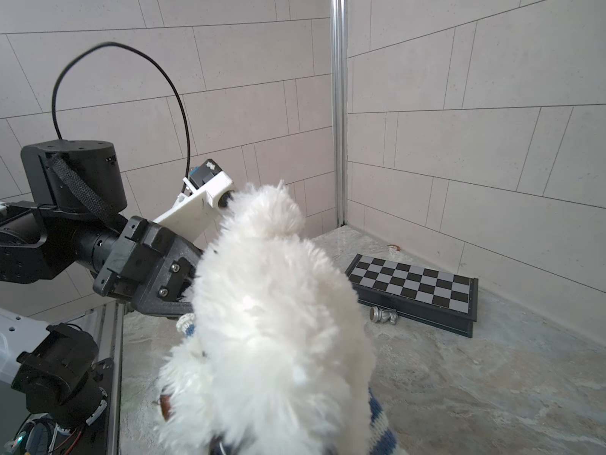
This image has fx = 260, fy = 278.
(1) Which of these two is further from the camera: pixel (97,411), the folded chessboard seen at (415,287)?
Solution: the folded chessboard seen at (415,287)
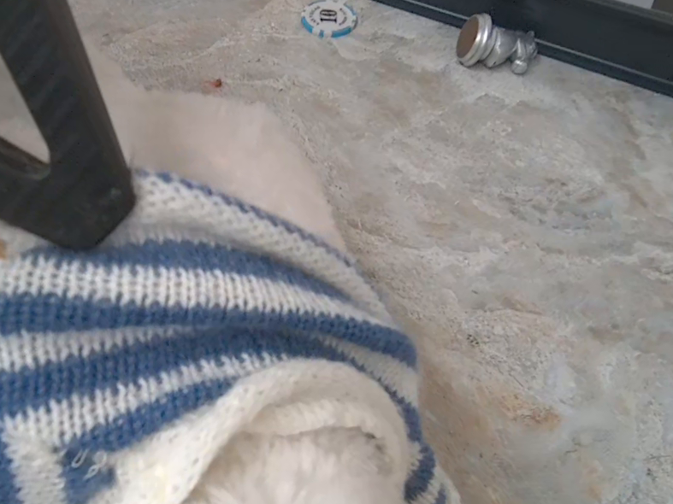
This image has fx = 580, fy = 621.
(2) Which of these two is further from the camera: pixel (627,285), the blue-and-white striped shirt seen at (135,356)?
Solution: pixel (627,285)
